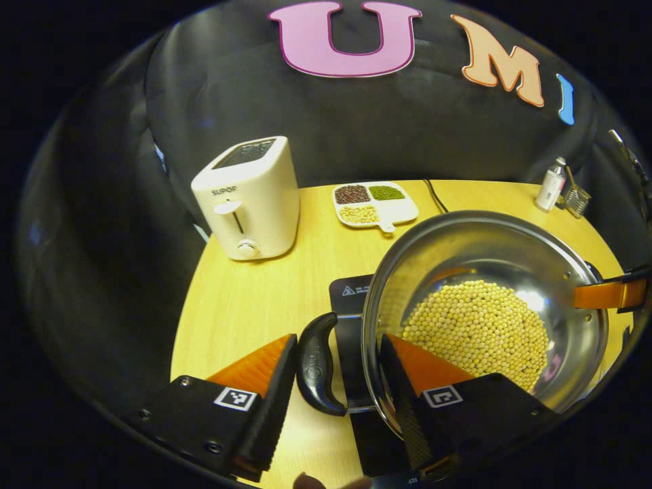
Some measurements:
[INFO] range to point (176, 300): 44.4 cm
[INFO] nearer of point (317, 200) and point (431, 261): point (431, 261)
[INFO] measured distance point (160, 331) to point (317, 200): 51.7 cm
[INFO] range delta point (169, 181) minus point (160, 331): 5.7 cm
[INFO] lens-to-point (489, 234) distance: 17.8 cm
[INFO] camera depth of point (353, 151): 45.4 cm
[INFO] point (431, 261) to point (353, 151) dist: 37.3 cm
